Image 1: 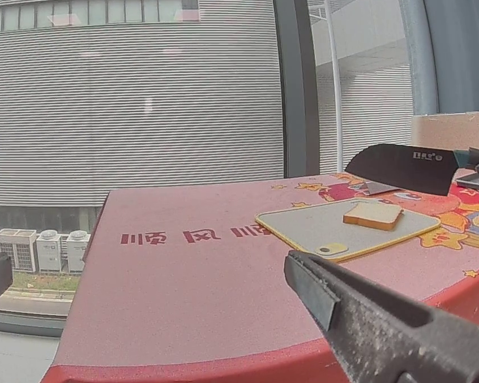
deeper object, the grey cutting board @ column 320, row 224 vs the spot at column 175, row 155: spot at column 175, row 155
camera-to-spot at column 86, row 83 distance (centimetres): 96.6
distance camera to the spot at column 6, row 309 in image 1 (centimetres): 104.1
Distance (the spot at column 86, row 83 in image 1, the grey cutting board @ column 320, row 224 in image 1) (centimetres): 96.8
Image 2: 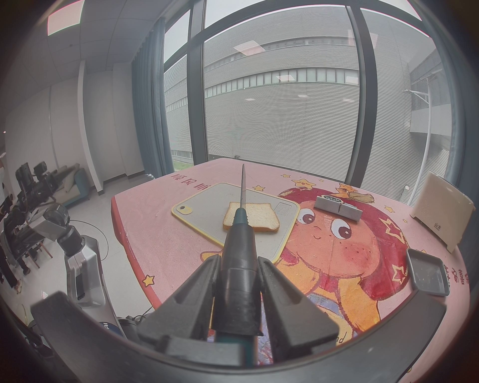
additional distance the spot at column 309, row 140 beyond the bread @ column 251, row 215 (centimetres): 53.8
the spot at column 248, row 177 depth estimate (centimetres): 45.2
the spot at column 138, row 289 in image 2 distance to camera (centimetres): 11.7
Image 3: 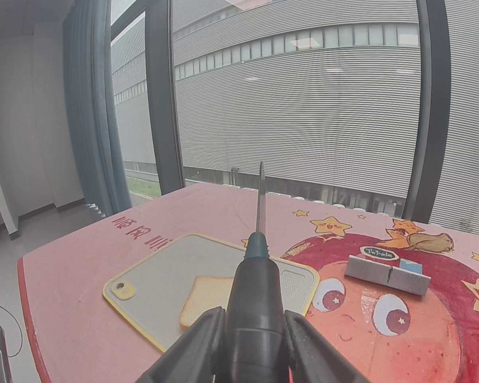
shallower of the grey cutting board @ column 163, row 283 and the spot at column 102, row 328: spot at column 102, row 328
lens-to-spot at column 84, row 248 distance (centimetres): 34.9
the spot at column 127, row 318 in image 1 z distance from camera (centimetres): 25.0
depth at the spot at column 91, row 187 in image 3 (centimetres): 222.5
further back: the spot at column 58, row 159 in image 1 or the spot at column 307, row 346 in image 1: spot at column 58, row 159 in image 1
